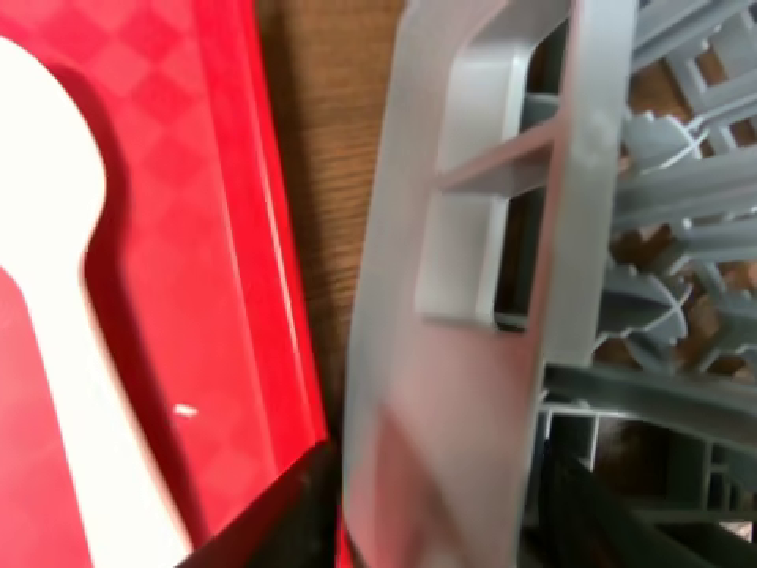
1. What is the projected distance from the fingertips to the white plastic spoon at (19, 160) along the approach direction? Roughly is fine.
5 cm
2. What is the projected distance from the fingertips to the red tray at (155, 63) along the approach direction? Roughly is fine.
8 cm
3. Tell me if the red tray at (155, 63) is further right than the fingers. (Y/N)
N
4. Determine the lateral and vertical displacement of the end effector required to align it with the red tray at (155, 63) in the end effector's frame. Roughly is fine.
8 cm to the left, 7 cm up
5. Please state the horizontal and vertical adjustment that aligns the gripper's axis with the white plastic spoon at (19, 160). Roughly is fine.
10 cm to the left, 5 cm up
